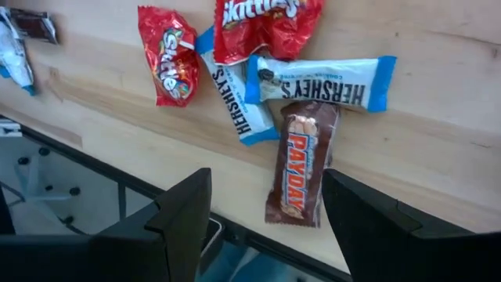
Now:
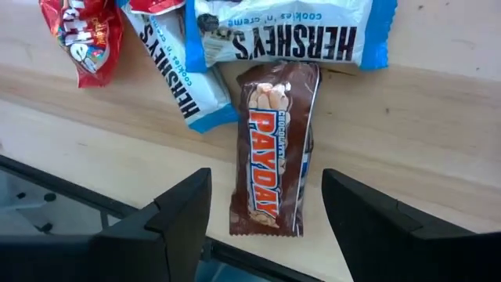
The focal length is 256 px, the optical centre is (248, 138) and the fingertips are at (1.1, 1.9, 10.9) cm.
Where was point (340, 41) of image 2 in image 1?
[353, 93]
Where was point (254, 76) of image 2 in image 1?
[293, 110]
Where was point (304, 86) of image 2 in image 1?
[328, 120]
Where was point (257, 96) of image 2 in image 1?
[295, 124]
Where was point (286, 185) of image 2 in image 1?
[311, 187]
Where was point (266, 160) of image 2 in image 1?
[298, 168]
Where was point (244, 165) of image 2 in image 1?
[281, 171]
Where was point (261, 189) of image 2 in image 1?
[292, 189]
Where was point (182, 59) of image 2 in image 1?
[243, 94]
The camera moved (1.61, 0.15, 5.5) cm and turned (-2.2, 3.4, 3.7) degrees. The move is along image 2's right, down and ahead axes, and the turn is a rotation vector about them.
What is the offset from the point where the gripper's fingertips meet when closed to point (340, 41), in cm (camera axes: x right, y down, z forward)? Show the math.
Match in image 1: (353, 93)
Lens distortion: small
With the camera's turn undone = (353, 93) rotated by (2.2, -3.4, -3.7) degrees = (333, 78)
Parallax in y = 78 - 41 = 37 px
Pixels from centre = 78 - 138 = -60 px
Depth = (focal length * move down - pixels from centre * move ahead) / parallax = (256 * 0.15 - (-60) * 5.5) / 37 = (38.4 - (-330)) / 37 = 368.4 / 37 = 10.0 cm
Right of the camera = (x - centre x) * depth / focal length = (340 - 248) * 10.0 / 256 = 3.6 cm
Down from the camera = (y - centre y) * depth / focal length = (41 - 138) * 10.0 / 256 = -3.8 cm
Offset = (right, down, depth) - fingertips = (3.6, -3.8, 10.0) - (1.1, 1.9, 10.9) = (2.5, -5.7, -0.9) cm
Between the fingers? no
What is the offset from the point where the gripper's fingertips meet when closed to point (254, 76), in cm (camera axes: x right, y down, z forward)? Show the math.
Match in image 1: (293, 110)
Lens distortion: small
With the camera's turn undone = (293, 110) rotated by (2.2, -3.4, -3.7) degrees = (275, 98)
Parallax in y = 98 - 76 = 22 px
Pixels from centre = 98 - 138 = -40 px
Depth = (focal length * move down - pixels from centre * move ahead) / parallax = (256 * 0.15 - (-40) * 5.5) / 22 = (38.4 - (-220)) / 22 = 258.4 / 22 = 11.7 cm
Right of the camera = (x - centre x) * depth / focal length = (254 - 248) * 11.7 / 256 = 0.3 cm
Down from the camera = (y - centre y) * depth / focal length = (76 - 138) * 11.7 / 256 = -2.8 cm
Offset = (right, down, depth) - fingertips = (0.3, -2.8, 11.7) - (1.1, 1.9, 10.9) = (-0.8, -4.7, 0.8) cm
Between the fingers? no
